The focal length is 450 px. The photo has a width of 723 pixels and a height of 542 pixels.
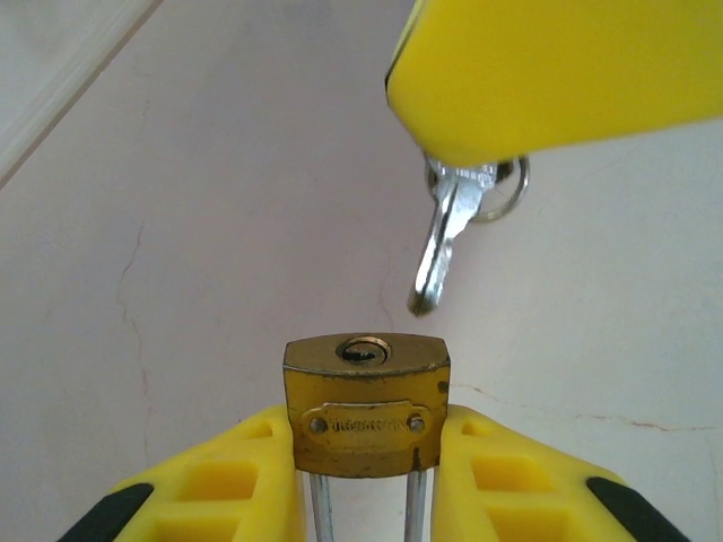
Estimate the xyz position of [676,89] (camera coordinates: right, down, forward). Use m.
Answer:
(0.028, -0.016, 0.039)

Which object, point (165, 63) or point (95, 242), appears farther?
point (165, 63)

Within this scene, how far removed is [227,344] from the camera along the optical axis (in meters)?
0.286

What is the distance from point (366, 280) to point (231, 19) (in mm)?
378

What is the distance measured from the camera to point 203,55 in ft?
1.520

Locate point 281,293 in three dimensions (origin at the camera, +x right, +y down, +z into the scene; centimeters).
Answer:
(-5.3, 1.5, 29.3)

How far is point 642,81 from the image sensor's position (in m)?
0.040

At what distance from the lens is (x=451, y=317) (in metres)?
0.252

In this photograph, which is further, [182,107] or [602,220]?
[182,107]

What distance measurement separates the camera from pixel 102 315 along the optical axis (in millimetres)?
329

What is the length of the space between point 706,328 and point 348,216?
0.211 meters

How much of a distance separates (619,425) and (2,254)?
0.494 meters

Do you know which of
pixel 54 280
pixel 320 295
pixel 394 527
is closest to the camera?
pixel 394 527

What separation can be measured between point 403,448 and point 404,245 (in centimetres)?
20.8

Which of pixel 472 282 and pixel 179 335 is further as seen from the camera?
pixel 179 335

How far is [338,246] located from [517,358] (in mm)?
133

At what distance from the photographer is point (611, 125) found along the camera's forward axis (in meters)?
0.044

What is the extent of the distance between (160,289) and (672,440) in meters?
0.320

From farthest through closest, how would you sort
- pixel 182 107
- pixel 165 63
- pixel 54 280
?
pixel 165 63, pixel 182 107, pixel 54 280

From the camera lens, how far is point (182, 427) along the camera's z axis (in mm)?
267

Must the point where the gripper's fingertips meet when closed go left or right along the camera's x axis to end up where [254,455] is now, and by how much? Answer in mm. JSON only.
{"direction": "left", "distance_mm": 19}

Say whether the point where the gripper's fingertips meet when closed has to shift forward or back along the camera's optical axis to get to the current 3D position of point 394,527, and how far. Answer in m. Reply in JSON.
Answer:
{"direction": "forward", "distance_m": 0.117}

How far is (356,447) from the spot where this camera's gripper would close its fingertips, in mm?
12

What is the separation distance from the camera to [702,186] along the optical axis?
0.809ft

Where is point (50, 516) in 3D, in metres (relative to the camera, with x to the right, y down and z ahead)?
(-0.187, 0.148, 0.264)

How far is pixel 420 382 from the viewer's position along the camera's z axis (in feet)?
0.261

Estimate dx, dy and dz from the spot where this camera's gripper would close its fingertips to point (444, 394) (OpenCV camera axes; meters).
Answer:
(0.014, -0.012, -0.011)
